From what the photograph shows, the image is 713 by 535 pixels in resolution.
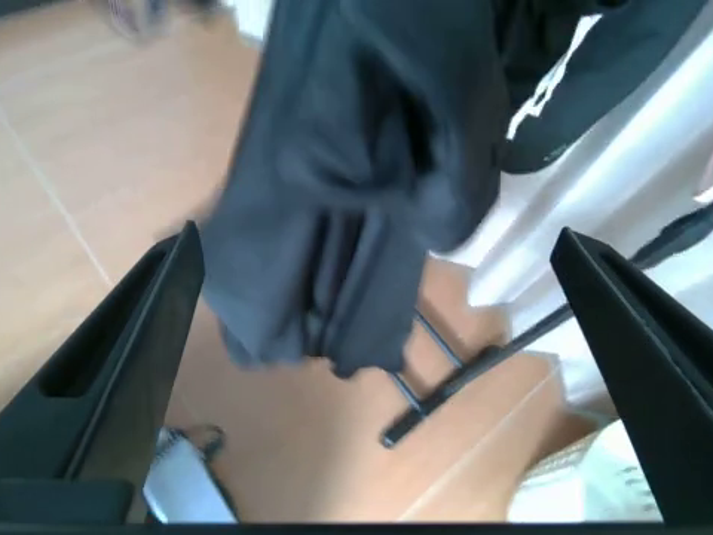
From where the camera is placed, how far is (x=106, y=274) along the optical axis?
1179mm

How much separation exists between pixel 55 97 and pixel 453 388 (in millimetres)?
1366

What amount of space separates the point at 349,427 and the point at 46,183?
101.0cm

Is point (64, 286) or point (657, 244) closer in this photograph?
point (657, 244)

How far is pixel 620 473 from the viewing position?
112.7cm

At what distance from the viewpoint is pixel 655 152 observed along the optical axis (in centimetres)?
78.2

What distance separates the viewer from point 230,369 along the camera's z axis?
1140mm

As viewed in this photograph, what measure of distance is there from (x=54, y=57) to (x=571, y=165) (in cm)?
147.8

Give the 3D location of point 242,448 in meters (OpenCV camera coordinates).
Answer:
(-0.255, 0.404, 1.071)

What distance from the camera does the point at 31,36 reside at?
1.437m

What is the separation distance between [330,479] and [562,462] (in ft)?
1.602

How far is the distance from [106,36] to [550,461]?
1.724 m

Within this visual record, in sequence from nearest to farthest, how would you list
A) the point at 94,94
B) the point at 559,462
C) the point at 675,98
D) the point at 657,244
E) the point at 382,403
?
the point at 657,244, the point at 675,98, the point at 559,462, the point at 382,403, the point at 94,94

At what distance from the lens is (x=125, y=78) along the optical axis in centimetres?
143.9

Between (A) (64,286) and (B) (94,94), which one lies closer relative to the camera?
(A) (64,286)

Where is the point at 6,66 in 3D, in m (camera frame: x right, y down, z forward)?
(-1.028, -0.592, 1.376)

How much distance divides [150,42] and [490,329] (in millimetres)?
1361

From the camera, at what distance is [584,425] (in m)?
1.241

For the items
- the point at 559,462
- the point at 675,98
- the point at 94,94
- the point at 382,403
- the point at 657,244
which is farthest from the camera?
the point at 94,94

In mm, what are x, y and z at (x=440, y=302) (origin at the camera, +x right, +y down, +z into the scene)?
(225, 95, 1317)

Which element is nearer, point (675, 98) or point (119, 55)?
point (675, 98)

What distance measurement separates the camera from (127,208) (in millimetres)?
1264

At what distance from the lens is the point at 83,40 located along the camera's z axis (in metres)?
1.466
